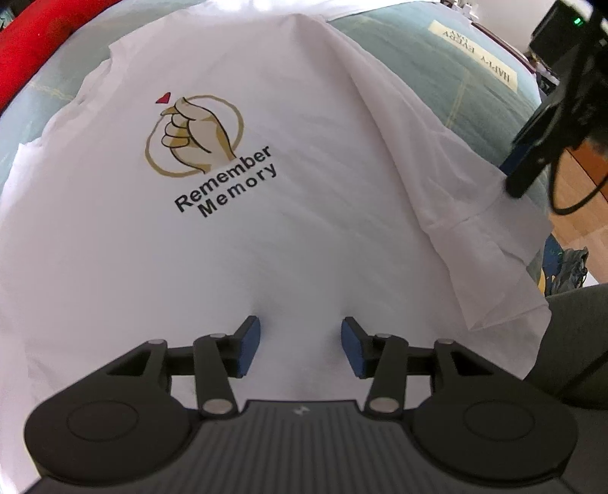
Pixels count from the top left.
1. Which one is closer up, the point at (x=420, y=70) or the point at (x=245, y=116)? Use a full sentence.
Of the two, the point at (x=420, y=70) and the point at (x=245, y=116), the one nearest the camera is the point at (x=245, y=116).
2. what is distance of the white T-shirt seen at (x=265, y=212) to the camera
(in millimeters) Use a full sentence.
The camera depth at the white T-shirt seen at (x=265, y=212) is 183 millimeters.
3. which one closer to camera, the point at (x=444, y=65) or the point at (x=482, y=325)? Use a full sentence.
For the point at (x=444, y=65) versus the point at (x=482, y=325), closer to the camera is the point at (x=482, y=325).
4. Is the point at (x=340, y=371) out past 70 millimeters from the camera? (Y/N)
Y
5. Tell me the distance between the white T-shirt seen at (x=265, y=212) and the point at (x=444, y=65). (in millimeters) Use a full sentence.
From the white T-shirt seen at (x=265, y=212) to the point at (x=444, y=65) it is 287 millimeters.
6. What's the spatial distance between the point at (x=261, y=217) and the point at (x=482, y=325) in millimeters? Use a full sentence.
The point at (x=482, y=325) lies at a distance from the point at (x=261, y=217) of about 171 millimeters.
